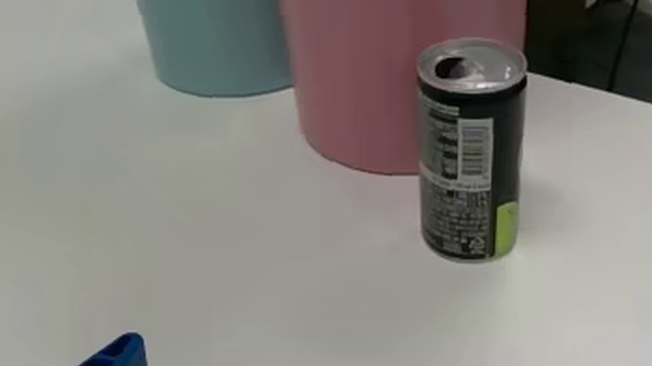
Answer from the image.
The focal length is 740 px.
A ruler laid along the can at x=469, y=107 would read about 0.111 metres.
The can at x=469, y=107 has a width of 0.047 metres.
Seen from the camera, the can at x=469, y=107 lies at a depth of 0.328 metres.
